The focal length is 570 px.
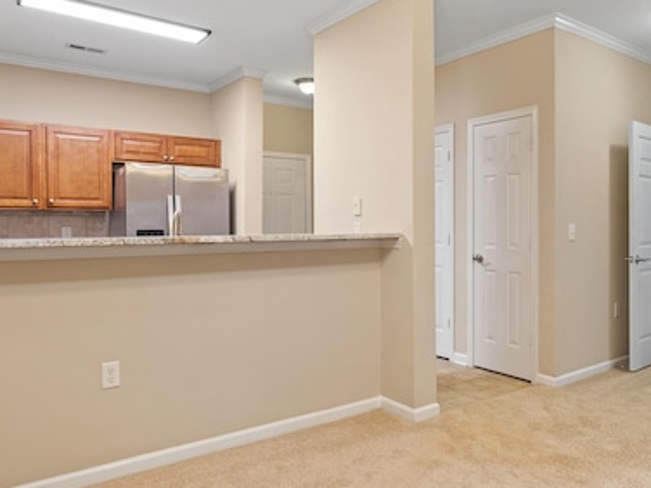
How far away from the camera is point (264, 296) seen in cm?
314

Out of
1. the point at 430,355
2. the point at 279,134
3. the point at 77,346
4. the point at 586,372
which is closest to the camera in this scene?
the point at 77,346

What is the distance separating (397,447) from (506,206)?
2074 mm

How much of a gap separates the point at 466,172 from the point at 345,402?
2.11 metres

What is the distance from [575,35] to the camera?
3846 mm

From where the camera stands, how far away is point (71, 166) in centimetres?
524

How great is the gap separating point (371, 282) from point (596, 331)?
190 centimetres

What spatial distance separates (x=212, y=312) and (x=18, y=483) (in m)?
1.03

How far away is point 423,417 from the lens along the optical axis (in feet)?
10.6

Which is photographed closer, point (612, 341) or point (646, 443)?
point (646, 443)

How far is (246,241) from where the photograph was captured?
2.92m

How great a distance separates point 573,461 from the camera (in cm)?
256

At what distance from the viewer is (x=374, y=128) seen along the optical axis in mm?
3455

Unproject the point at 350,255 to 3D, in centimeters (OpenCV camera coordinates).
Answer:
(16, 7, 341)

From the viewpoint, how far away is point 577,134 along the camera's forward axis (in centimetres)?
389

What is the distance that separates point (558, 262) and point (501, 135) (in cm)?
106

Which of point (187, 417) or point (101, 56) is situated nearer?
point (187, 417)

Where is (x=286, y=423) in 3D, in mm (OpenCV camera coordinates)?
(-197, 977, 3176)

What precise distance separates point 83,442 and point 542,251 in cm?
296

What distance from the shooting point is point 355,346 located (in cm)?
343

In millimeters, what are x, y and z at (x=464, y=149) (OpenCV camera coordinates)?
(1134, -766, 4462)

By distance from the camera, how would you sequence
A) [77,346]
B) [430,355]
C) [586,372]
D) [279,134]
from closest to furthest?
[77,346], [430,355], [586,372], [279,134]

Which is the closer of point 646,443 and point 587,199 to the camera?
point 646,443
